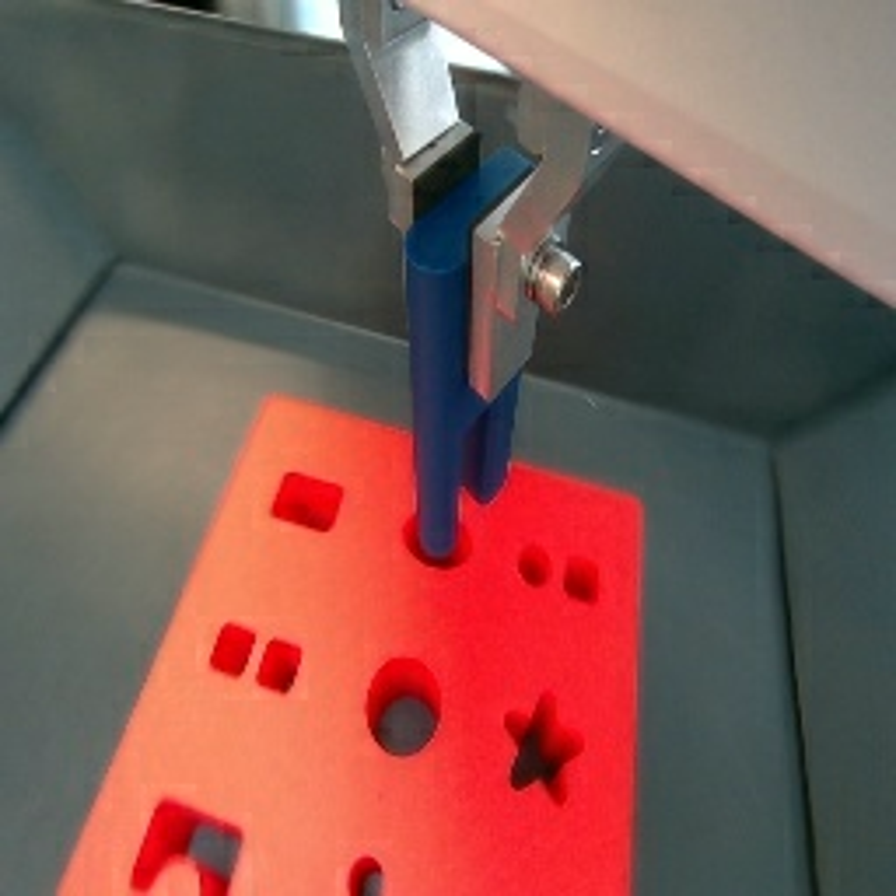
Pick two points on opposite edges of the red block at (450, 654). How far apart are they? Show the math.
Real size ≈ 23.2 cm
Opposite edges: (162, 647), (634, 659)
Size in pixels = √((634 − 162)² + (659 − 647)²) = 472 px
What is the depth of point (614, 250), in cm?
35.6
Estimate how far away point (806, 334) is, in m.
0.346
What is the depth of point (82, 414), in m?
0.385
